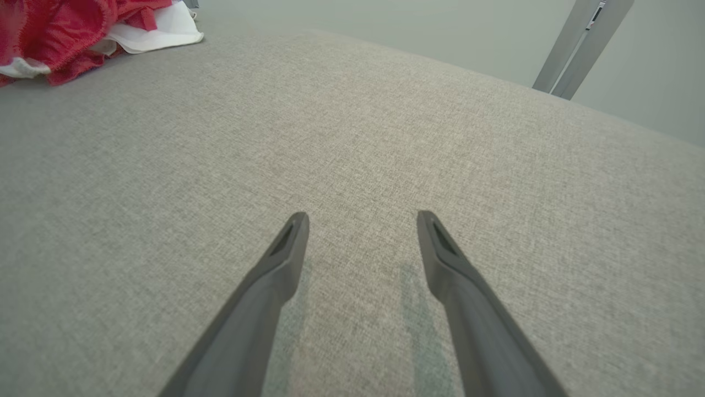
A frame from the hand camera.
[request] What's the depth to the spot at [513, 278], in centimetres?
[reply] Its depth is about 12.4 cm.
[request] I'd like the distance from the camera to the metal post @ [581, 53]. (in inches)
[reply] I'd say 17.9 in.
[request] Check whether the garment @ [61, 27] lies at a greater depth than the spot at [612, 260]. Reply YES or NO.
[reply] YES
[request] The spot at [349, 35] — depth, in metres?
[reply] 0.644 m.
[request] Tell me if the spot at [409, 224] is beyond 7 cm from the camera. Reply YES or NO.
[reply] YES
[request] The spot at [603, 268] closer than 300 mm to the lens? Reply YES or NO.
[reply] YES
